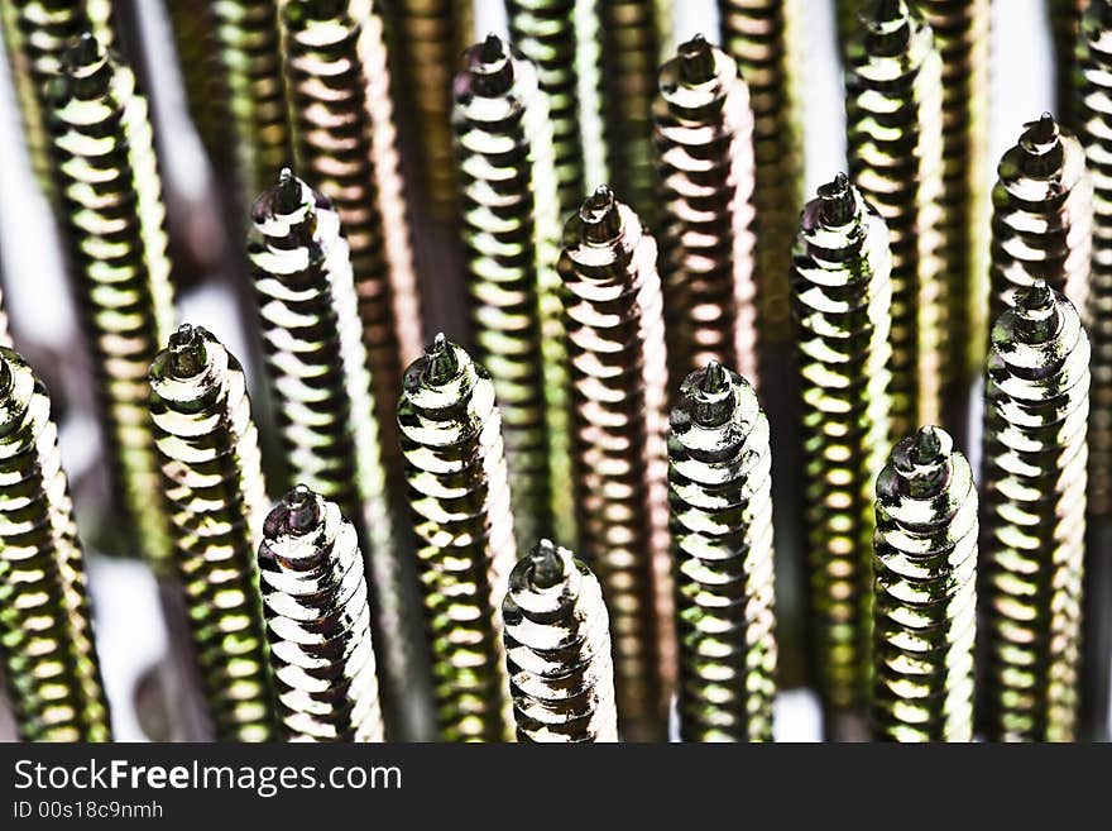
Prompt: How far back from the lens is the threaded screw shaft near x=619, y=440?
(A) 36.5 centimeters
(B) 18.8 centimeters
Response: B

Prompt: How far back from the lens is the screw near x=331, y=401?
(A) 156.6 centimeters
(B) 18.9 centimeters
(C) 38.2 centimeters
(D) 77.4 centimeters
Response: B

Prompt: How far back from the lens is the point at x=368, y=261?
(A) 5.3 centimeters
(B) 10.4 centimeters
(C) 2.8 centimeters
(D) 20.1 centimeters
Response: D

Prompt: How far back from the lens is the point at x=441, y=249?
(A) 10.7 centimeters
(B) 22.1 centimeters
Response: B

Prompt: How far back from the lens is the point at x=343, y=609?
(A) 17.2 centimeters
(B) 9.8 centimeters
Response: A

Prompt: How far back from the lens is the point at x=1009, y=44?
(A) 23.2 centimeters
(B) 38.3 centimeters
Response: A

